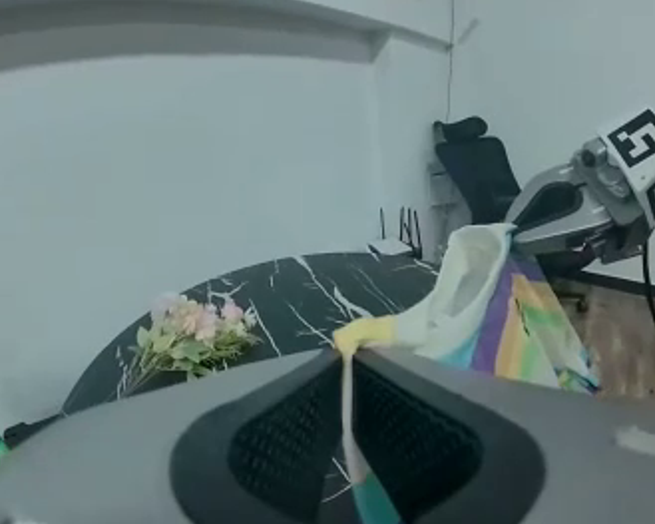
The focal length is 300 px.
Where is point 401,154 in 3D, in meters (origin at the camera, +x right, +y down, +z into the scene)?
(0.390, -0.559, 1.478)

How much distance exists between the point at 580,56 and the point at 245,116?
176.5cm

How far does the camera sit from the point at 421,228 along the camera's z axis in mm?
1766

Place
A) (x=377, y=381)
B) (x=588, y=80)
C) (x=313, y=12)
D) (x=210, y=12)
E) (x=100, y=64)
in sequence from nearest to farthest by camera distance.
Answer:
(x=377, y=381) → (x=100, y=64) → (x=210, y=12) → (x=313, y=12) → (x=588, y=80)

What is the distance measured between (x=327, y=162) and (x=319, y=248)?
0.38 meters

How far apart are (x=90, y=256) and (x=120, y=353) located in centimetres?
39.6

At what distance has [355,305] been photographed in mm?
597

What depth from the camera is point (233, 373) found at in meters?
0.09

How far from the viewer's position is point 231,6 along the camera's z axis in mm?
732

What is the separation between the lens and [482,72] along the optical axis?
144.7cm

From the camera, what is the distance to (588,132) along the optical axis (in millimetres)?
1218

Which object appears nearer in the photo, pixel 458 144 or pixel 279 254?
pixel 279 254

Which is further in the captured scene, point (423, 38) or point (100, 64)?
point (423, 38)

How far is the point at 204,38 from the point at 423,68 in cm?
117.9

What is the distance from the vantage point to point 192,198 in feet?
2.92

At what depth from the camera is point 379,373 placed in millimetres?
97

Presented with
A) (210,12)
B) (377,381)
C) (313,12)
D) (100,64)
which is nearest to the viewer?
(377,381)

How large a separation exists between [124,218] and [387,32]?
4.410 ft

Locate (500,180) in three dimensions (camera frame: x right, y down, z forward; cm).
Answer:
(97.9, -43.2, 149.7)

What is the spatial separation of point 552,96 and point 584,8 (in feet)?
1.79

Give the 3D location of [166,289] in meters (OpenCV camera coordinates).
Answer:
(-0.511, 0.102, 0.912)

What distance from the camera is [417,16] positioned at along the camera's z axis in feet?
3.81
